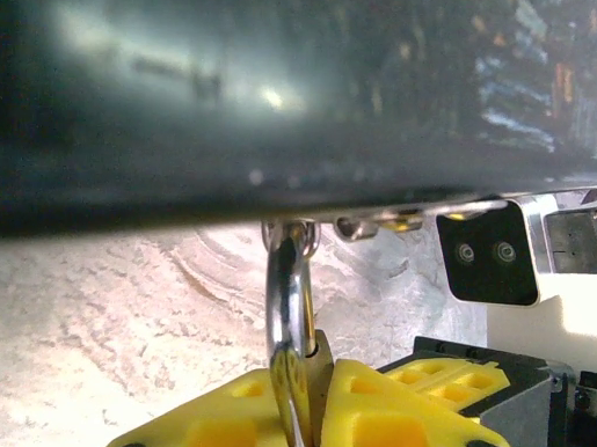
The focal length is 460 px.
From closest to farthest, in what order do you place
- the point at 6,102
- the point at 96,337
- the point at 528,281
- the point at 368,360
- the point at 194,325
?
1. the point at 6,102
2. the point at 96,337
3. the point at 194,325
4. the point at 528,281
5. the point at 368,360

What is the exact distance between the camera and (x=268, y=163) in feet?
0.144

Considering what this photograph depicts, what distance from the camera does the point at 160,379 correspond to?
0.129 metres

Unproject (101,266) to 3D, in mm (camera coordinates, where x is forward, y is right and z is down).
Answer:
(114, -50, 11)

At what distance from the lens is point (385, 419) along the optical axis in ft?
0.228

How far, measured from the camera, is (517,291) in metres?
0.170

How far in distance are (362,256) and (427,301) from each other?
0.086 meters

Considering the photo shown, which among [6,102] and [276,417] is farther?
[276,417]

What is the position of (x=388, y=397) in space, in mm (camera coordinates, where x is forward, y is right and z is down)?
(76, 15, 29)

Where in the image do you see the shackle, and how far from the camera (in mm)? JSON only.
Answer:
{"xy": [290, 327], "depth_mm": 70}

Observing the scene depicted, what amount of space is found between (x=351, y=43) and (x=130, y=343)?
0.336 feet

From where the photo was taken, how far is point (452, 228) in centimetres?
18.9

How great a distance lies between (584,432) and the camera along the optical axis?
15.1 cm

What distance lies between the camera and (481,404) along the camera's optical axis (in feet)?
0.417

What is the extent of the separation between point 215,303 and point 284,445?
3.37 inches

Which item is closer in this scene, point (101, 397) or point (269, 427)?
point (269, 427)

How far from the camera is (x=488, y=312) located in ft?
0.622

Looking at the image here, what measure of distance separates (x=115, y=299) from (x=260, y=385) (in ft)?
0.180
